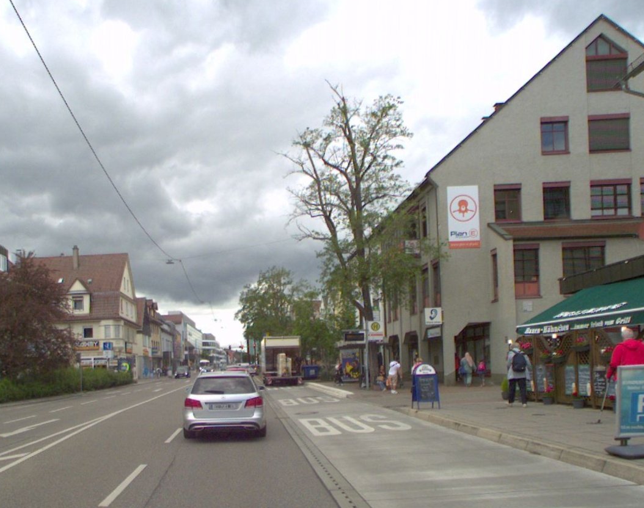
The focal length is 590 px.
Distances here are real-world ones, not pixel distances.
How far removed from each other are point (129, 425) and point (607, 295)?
13.0 meters

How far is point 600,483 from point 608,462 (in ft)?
2.79

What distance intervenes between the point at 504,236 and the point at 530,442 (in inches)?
827

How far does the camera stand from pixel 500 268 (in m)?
30.1

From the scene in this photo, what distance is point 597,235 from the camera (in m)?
30.4

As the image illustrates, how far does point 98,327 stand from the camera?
62.2 metres

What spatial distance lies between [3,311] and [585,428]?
94.7 ft

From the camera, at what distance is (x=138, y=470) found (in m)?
8.20

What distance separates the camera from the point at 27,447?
1045 cm

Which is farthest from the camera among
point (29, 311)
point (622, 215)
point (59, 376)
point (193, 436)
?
point (59, 376)

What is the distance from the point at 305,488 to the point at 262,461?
2.17 meters

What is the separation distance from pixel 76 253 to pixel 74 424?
5747cm

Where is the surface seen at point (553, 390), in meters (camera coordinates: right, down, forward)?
(5.91, 3.64, 16.64)

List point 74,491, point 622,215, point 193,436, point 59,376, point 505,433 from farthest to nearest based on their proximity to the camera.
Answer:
point 59,376
point 622,215
point 193,436
point 505,433
point 74,491

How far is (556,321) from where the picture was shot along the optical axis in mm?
17117

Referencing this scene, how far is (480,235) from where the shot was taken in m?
31.3

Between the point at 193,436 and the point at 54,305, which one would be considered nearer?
the point at 193,436

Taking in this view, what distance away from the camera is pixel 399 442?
1085cm

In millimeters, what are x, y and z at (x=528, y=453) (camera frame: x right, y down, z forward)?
(3025, 2991, 9263)

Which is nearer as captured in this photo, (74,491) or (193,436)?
(74,491)

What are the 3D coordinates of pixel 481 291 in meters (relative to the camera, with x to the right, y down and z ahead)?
(7.41, 1.97, 30.85)

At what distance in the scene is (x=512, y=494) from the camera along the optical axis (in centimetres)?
659

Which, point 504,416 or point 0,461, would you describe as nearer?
point 0,461
